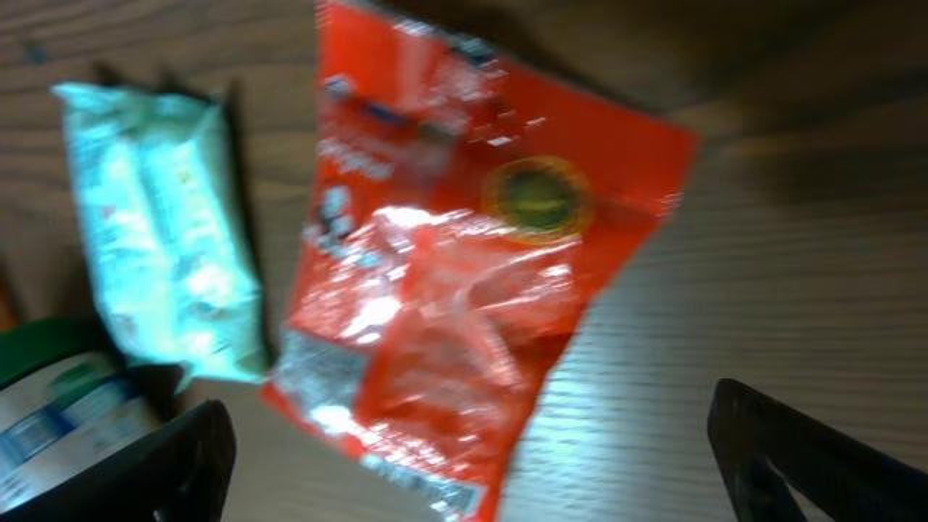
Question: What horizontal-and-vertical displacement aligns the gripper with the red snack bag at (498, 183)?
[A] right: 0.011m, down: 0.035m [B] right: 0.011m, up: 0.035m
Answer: B

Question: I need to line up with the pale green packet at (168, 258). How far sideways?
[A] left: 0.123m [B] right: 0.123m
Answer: A

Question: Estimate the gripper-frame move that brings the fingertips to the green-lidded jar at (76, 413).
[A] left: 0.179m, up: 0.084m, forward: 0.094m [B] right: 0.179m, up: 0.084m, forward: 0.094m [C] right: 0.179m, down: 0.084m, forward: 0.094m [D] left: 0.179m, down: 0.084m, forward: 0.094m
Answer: D

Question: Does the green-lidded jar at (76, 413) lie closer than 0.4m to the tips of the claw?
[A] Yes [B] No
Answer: A

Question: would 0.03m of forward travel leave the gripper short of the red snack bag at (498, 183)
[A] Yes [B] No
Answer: A

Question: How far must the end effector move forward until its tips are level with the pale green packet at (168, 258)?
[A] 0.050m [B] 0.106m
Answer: B

